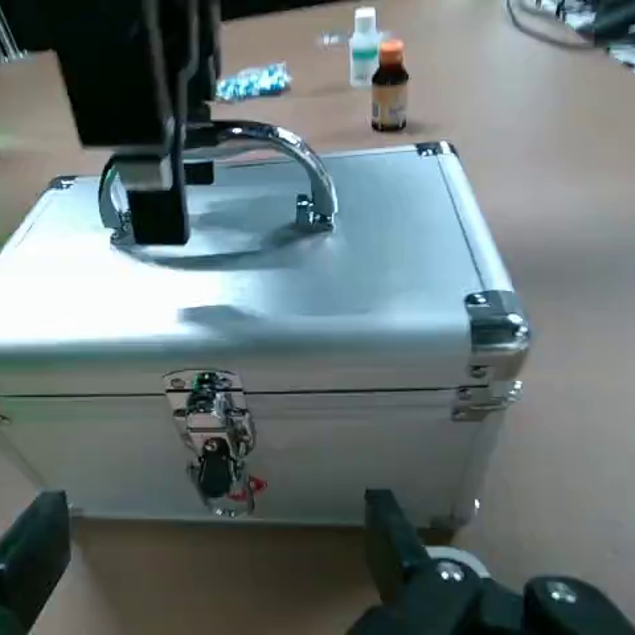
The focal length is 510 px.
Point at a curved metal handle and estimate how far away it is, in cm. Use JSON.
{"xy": [208, 138], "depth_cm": 21.8}
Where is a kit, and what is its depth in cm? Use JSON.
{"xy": [266, 371], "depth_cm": 19.8}
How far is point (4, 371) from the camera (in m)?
0.214
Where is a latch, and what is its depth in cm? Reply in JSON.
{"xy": [208, 402], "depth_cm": 20.8}
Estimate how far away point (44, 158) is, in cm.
76.1
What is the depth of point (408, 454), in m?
0.228
